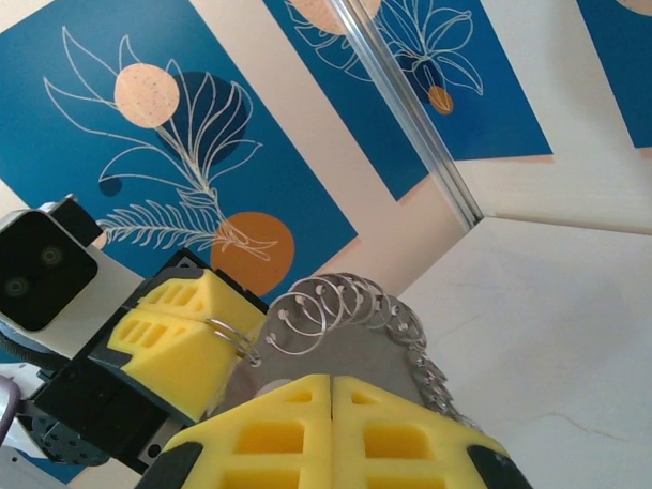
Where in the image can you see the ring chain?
(352, 300)

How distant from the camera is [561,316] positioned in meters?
0.551

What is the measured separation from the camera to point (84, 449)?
28.9 centimetres

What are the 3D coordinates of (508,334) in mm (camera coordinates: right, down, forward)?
(254, 125, 582)

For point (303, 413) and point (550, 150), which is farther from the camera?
point (550, 150)

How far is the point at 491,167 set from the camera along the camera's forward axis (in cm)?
78.6

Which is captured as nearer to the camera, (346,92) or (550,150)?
(550,150)

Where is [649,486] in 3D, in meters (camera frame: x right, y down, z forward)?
(0.274, 0.205, 0.352)

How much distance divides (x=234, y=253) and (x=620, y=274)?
23.82 inches

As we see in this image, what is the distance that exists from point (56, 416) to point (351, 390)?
0.160 metres

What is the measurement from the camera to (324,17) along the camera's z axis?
30.73 inches

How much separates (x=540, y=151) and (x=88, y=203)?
0.736 metres

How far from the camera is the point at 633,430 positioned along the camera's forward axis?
0.391m

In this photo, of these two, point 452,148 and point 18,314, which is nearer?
point 18,314

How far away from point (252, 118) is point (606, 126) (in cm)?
55.1

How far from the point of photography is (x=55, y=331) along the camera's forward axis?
0.609 feet

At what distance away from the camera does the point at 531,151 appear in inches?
26.53

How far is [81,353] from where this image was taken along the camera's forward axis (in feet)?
0.615
